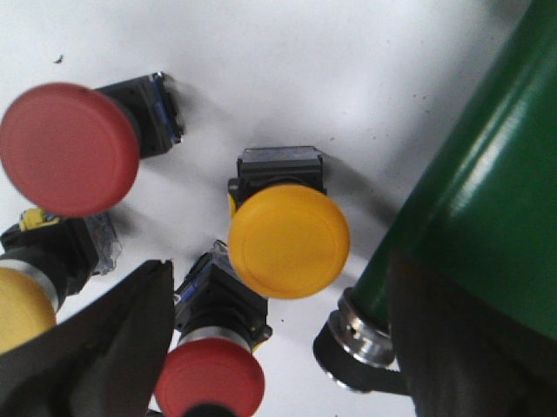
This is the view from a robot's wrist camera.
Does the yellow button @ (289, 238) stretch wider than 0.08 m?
no

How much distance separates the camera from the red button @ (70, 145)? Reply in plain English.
The red button @ (70, 145) sits 12.0 cm from the camera.

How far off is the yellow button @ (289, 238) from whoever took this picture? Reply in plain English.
From the viewpoint of this photo, the yellow button @ (289, 238) is 13.0 cm away.

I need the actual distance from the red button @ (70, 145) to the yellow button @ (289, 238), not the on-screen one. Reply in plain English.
Going straight from the red button @ (70, 145) to the yellow button @ (289, 238) covers 6.8 cm.

